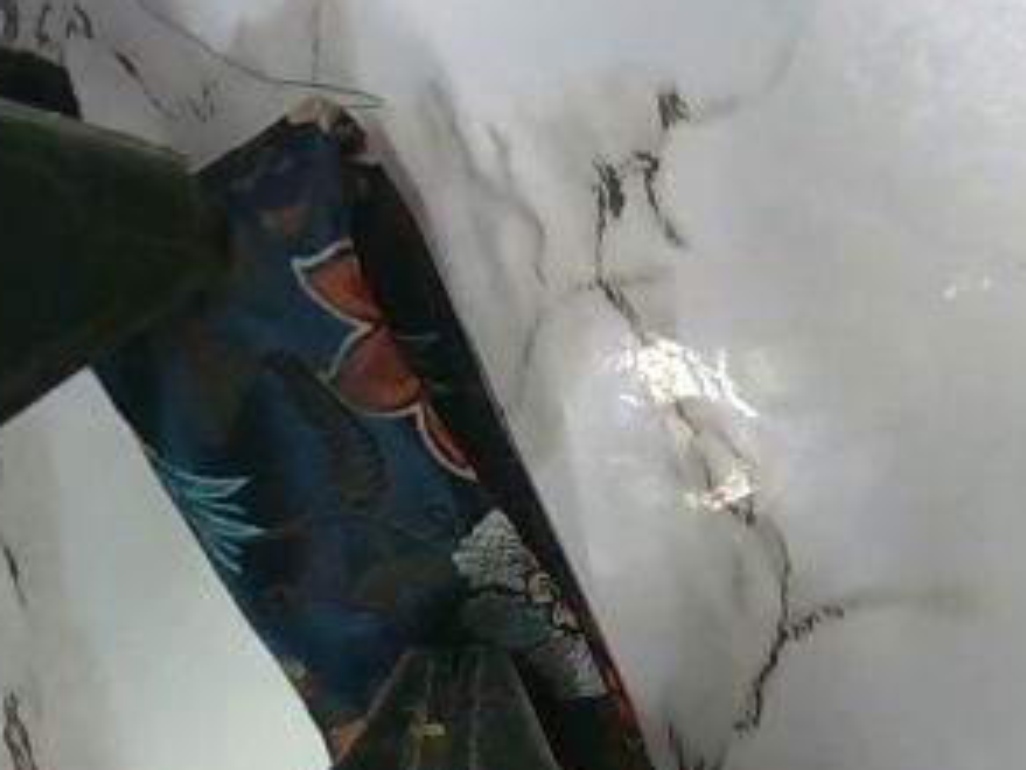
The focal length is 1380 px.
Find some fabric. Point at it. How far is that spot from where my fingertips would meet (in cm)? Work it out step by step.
Where the fingertips would meet: at (460, 675), depth ≈ 14.9 cm
Fabric: at (316, 418), depth ≈ 13.9 cm
Forward = object depth − fingertip depth = 13.9 − 14.9 = -1.0 cm
Right of the fingertips ≈ -1.4 cm
Down from the fingertips ≈ -2.7 cm
Distance = √(forward² + right² + down²) = √((-1.0)² + (-1.4)² + (-2.7)²) = 3.2 cm
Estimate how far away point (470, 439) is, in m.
0.144
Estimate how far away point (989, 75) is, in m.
0.124
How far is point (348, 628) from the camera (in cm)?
14.4
